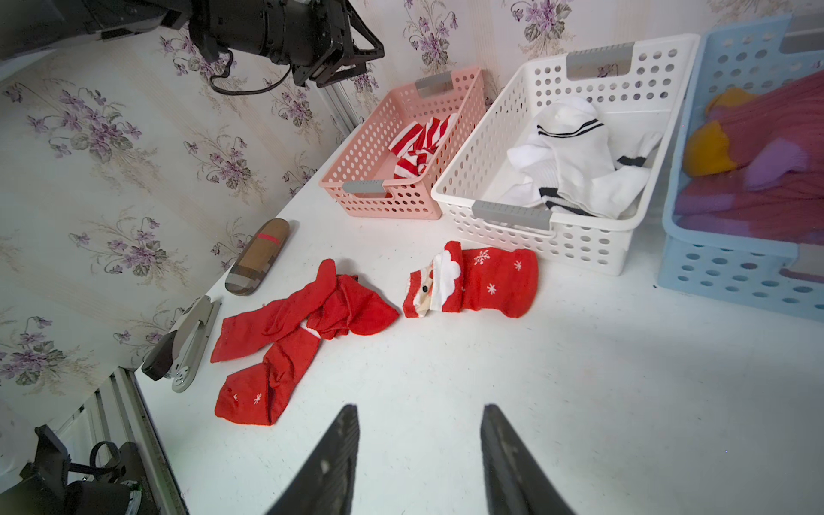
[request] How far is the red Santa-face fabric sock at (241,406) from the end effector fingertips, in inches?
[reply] 14.5 inches
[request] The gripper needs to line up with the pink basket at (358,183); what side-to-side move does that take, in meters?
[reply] 0.086 meters left
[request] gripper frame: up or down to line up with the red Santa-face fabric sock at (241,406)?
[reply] down
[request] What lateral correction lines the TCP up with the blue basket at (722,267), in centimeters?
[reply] 22.5 centimeters right
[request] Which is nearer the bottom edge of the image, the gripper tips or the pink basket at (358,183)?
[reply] the gripper tips
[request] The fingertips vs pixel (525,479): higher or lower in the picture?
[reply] higher
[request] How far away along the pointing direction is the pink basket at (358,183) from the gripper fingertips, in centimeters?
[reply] 36.7 centimeters
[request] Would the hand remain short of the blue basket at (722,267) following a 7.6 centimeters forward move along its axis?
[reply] yes
